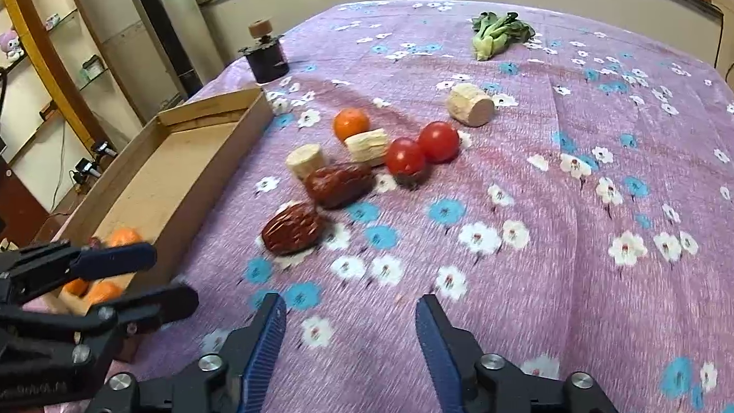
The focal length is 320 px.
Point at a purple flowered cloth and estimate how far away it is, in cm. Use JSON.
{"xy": [588, 232], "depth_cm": 16.2}
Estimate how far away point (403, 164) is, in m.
0.22
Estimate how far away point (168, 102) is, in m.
1.93
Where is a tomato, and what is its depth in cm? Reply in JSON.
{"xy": [437, 138], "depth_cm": 22.2}
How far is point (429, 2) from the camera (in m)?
0.55
